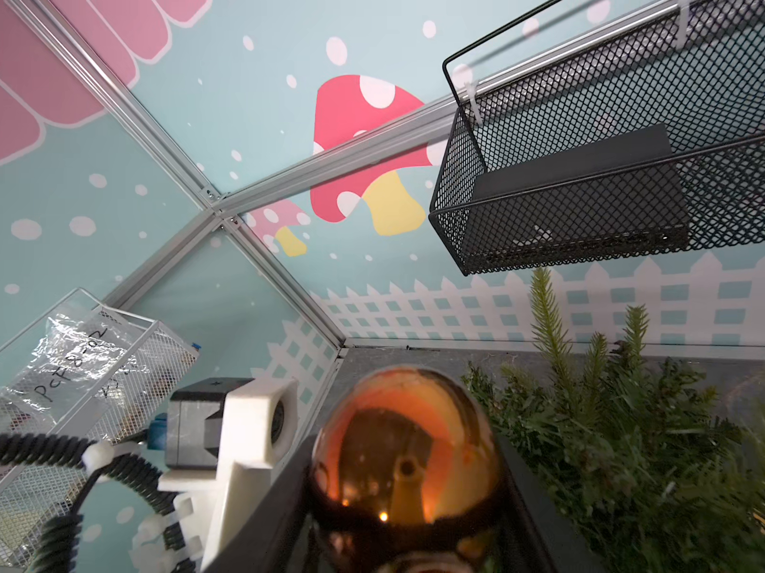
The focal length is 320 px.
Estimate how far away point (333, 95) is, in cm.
42.8
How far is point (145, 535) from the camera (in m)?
0.14
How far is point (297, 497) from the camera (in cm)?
6.4
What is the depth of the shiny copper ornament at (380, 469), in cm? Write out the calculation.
Real span ~ 4.2 cm
Edge pixels: (311, 469), (502, 469)
Apparent span = 502 - 311 = 191 px
Depth = focal length * real span / apparent span = 320 * 4.2 / 191 = 7.0 cm
